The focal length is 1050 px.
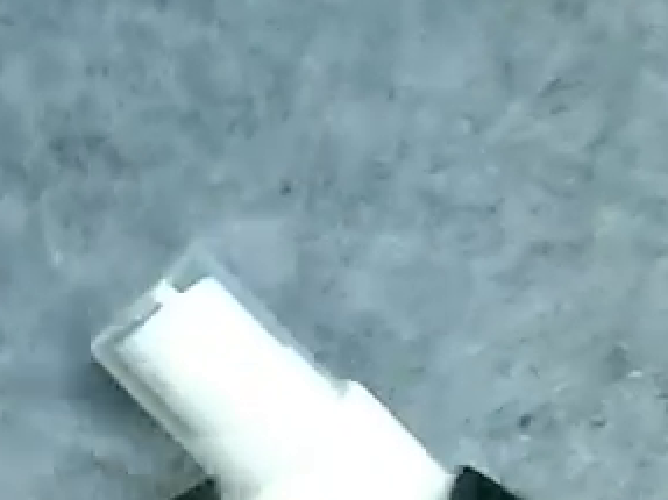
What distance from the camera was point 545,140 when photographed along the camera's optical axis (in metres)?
0.123

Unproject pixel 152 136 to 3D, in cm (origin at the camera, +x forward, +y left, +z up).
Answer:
(12.0, 2.1, 1.3)

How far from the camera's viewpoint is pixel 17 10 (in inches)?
4.58

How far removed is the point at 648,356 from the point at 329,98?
1.96 inches

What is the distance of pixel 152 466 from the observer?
0.425 ft

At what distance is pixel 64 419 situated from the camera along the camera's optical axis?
5.02 inches

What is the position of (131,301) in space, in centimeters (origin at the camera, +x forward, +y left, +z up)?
(12.4, 2.4, -0.6)

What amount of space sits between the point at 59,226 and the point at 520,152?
0.177 feet

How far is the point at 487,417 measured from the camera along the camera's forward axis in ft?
0.427

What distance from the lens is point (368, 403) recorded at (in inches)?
4.86

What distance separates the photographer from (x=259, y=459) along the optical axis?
0.387ft

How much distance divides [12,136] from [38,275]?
16mm

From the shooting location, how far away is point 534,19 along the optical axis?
11.9cm

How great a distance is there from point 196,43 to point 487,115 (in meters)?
0.033

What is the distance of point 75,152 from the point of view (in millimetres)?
120

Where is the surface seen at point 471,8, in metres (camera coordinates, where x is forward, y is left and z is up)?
(0.119, -0.015, 0.026)

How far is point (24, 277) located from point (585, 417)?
0.232 feet

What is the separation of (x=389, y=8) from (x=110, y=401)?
0.057 m
